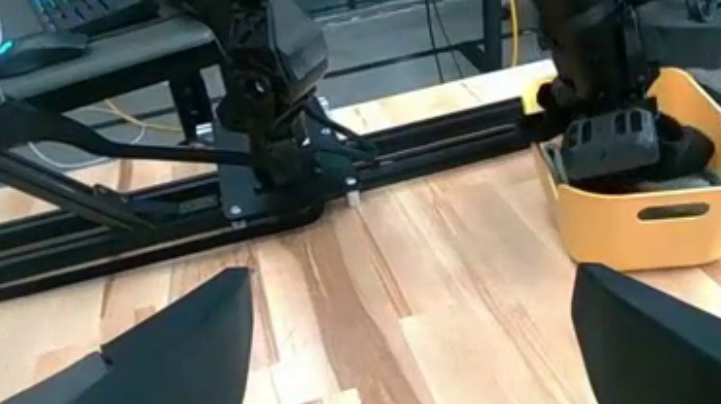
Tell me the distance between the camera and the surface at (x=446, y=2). Around 3.417 m
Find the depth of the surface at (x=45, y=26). Around 0.936 m
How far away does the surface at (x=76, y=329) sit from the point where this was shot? Around 0.498 m
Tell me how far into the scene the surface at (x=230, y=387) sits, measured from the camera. Around 0.092 m
